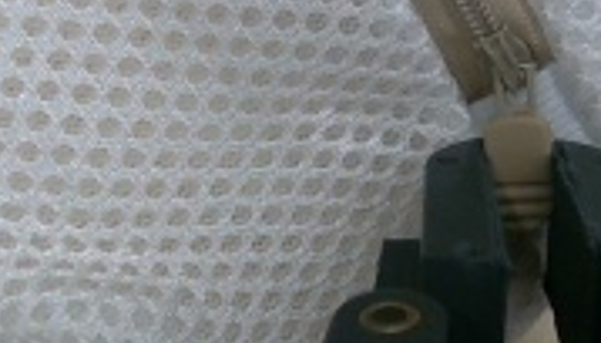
Give me the depth of the spot at pixel <102, 8>. -> 11 centimetres.
How far away does the spot at pixel <243, 237> sit from the point where this was shot? -> 10 centimetres.
What's the depth of the spot at pixel <313, 82> in this frame? -> 10 centimetres.
Tell me the distance between the camera and the spot at pixel <142, 287>. -> 11 centimetres.
